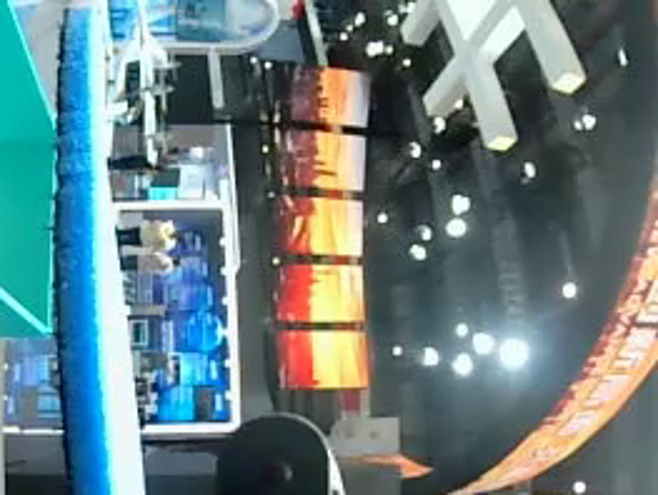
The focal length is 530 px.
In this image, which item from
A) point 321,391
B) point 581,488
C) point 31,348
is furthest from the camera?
point 321,391

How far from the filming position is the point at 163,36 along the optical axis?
533.2cm

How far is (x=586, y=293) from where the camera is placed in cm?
445.7

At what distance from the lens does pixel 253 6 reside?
5.409m

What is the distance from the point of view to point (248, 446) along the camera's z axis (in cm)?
28.5

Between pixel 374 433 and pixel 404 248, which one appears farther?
pixel 404 248

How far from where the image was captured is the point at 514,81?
541.4 centimetres

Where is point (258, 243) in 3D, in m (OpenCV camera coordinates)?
(-0.847, -0.044, 6.440)

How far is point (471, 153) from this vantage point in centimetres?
597.6

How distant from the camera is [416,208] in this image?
6.693 metres

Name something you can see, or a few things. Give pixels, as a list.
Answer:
- insole (88, 408)

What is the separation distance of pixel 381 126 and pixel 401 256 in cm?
180.6

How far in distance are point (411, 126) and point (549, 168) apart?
2341 millimetres

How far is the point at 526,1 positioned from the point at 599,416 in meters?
3.648

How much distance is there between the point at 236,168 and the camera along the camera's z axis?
6.544 metres

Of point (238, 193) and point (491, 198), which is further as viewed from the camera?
point (238, 193)

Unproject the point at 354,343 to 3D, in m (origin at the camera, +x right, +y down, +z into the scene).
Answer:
(0.323, 1.177, 6.583)

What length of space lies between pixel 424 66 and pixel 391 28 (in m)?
0.838
